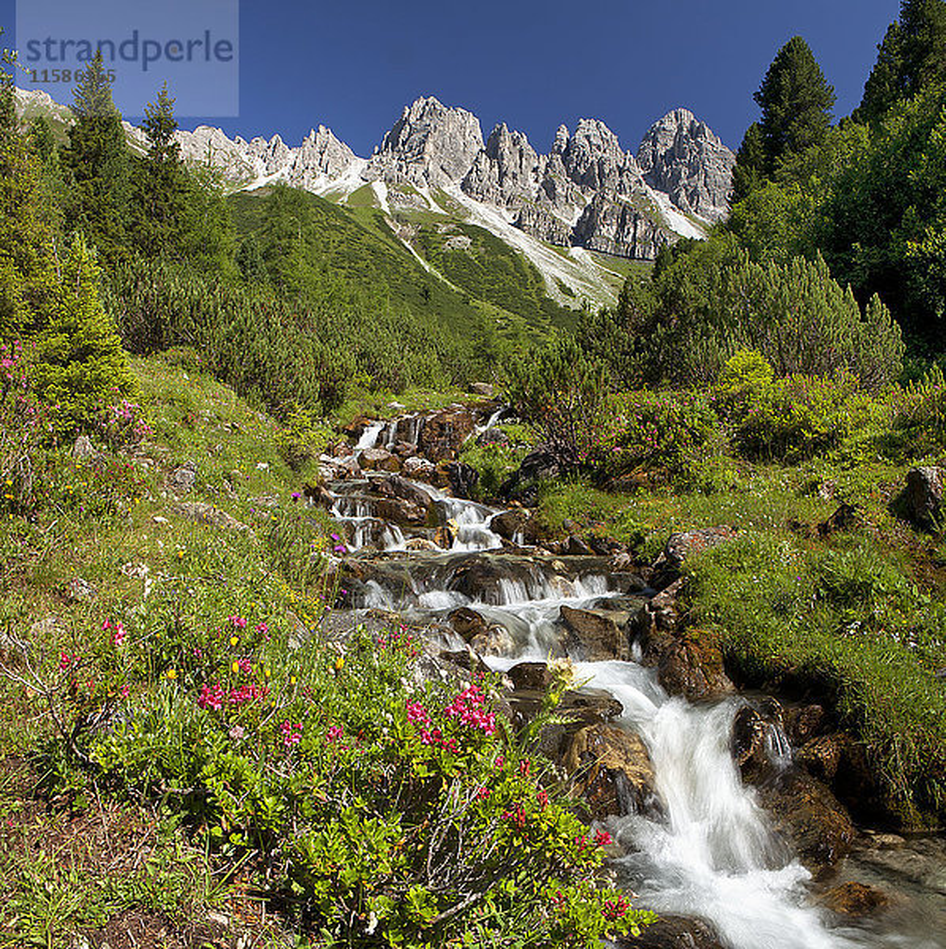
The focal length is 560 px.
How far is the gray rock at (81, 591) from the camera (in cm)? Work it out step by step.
Edge pixels: (65, 590), (95, 590)
Actual size ≈ 28.6 cm
Apparent size = 95 − 65 = 30 px
Depth = focal length × actual size / apparent size = 560 × 28.6 / 30 = 533.9 cm
